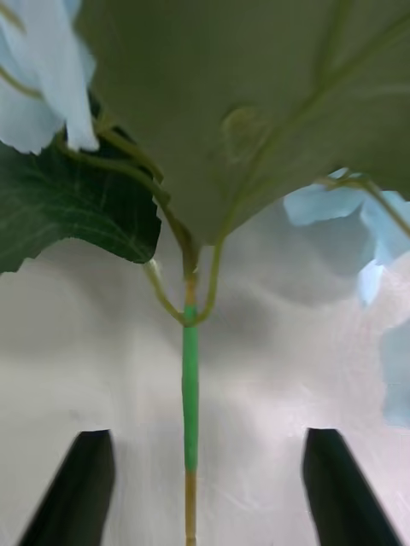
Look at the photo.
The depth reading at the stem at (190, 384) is 5 inches.
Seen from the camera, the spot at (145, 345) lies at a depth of 5 inches.
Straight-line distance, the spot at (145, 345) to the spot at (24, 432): 2 inches.
